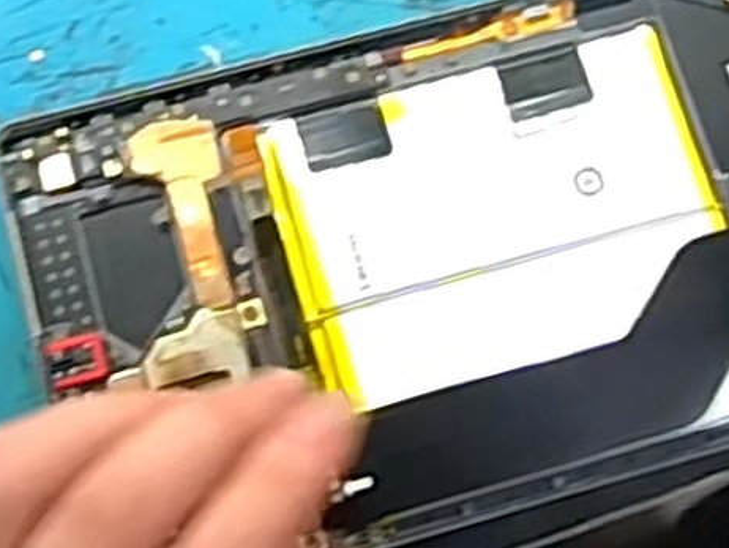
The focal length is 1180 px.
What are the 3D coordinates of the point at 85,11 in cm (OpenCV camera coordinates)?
(-7.5, -7.0, 31.4)

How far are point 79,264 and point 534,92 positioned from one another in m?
0.125

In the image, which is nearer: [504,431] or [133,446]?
[133,446]

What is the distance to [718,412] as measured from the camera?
291mm

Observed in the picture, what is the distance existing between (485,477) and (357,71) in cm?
10.9

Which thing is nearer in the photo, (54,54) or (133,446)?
(133,446)

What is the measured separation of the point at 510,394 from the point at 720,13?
0.119 meters

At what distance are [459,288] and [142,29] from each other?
4.30 inches

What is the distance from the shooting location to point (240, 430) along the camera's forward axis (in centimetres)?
22.5

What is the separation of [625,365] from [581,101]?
0.070 metres

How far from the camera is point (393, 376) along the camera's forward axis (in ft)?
0.958

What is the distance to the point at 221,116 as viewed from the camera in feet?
0.997

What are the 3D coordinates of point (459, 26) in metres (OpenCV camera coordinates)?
(0.025, -0.066, 0.313)

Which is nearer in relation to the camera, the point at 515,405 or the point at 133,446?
the point at 133,446

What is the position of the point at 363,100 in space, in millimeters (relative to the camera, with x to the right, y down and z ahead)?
(0, -45, 307)

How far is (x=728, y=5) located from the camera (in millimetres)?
319

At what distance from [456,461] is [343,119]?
92 mm

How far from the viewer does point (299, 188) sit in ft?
0.983

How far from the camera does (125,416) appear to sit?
0.740ft

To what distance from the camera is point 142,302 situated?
0.969 feet

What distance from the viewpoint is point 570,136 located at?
30.6cm
